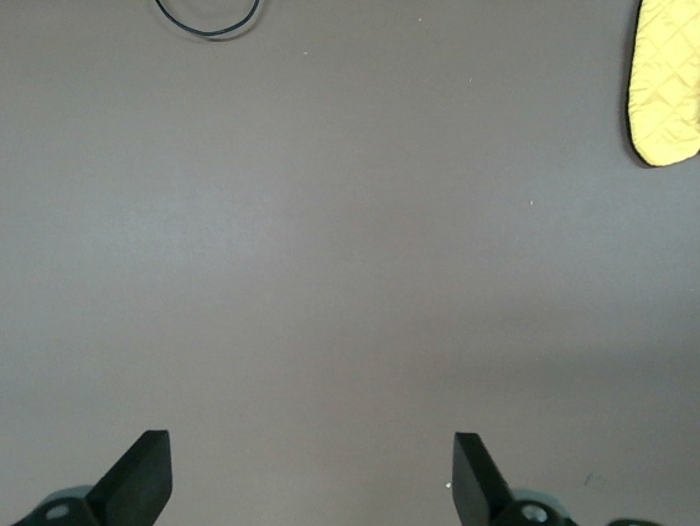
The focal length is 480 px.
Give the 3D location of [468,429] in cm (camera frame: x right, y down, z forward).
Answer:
(16.0, 22.4, 63.9)

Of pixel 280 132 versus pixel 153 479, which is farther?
pixel 280 132

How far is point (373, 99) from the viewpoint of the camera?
2.097ft

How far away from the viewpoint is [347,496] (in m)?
0.640

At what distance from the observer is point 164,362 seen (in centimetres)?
64.2

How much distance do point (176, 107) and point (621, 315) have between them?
0.654 meters

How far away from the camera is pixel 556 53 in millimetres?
638

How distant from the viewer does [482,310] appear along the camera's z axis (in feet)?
2.093

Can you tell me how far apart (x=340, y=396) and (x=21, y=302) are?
1.491 ft

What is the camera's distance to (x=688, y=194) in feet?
2.090

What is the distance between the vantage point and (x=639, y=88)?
623 mm

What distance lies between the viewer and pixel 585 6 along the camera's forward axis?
0.637 metres

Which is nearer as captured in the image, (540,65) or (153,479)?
(153,479)

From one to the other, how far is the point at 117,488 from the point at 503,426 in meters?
0.610

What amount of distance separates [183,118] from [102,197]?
15.4 centimetres

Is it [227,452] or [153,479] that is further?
[227,452]

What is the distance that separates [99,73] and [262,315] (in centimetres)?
39.0

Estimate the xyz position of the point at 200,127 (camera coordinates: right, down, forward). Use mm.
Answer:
(-200, -181, 641)

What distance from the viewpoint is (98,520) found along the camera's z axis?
10.8 centimetres

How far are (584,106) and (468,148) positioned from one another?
0.526 feet

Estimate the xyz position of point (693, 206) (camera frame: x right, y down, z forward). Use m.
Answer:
(0.452, -0.074, 0.637)
